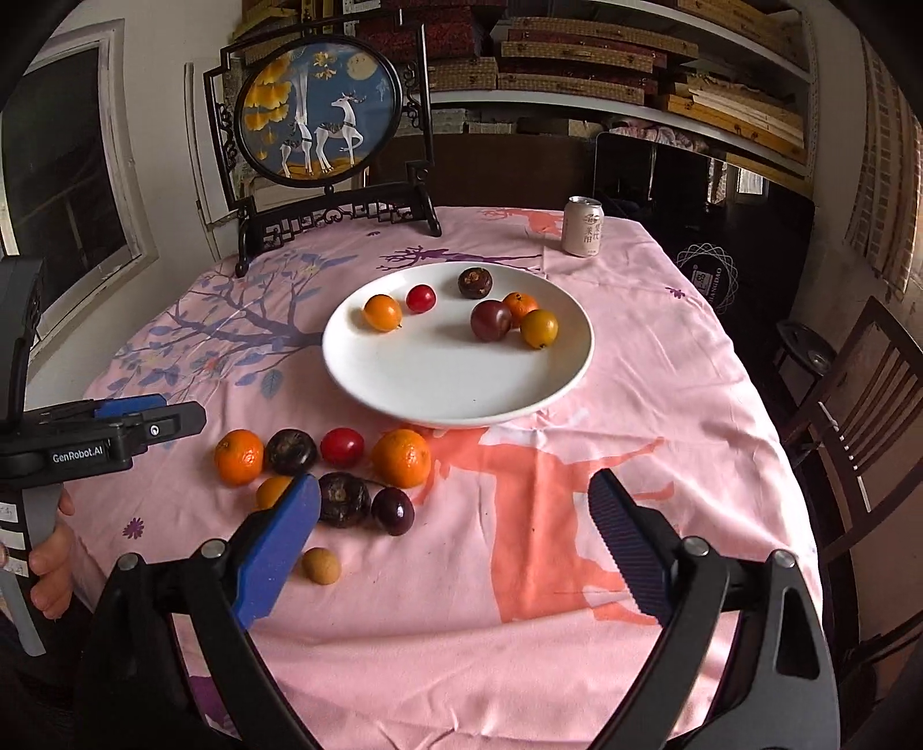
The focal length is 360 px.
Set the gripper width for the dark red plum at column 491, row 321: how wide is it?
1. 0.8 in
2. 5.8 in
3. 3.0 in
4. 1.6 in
4
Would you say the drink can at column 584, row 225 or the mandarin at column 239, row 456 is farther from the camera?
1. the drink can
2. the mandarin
1
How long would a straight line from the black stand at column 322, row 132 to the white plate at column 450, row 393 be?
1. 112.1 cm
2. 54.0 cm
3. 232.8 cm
2
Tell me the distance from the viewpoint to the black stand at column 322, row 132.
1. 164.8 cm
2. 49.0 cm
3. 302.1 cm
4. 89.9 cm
2
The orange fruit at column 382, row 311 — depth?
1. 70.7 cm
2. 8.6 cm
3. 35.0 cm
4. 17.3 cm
3
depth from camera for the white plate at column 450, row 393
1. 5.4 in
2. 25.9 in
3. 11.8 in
3
